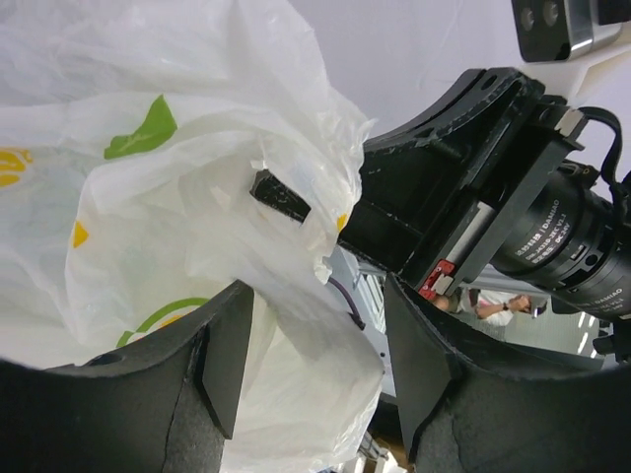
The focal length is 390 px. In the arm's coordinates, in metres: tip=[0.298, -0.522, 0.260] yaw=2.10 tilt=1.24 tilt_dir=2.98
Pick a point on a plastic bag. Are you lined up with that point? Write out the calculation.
Plastic bag: at (145, 110)
Spot straight below the gripper: (316, 286)
Error right in the picture ≈ -0.036 m
Error up in the picture ≈ 0.065 m
Picture right, in the arm's axes = (cos(yaw), sin(yaw)) = (cos(2.10), sin(2.10)) = (-0.505, 0.863)
Picture up, in the arm's axes = (-sin(yaw), cos(yaw)) = (-0.863, -0.505)
Move = error right × picture right + error up × picture up = -0.036 × (-0.505, 0.863) + 0.065 × (-0.863, -0.505) = (-0.038, -0.064) m
Target = tip + move = (0.298, -0.522) + (-0.038, -0.064) = (0.260, -0.586) m
Distance to move = √((-0.038)² + (-0.064)²) = 0.074 m
Lined up (within 0.02 m)? 0.074 ≥ 0.02, so no
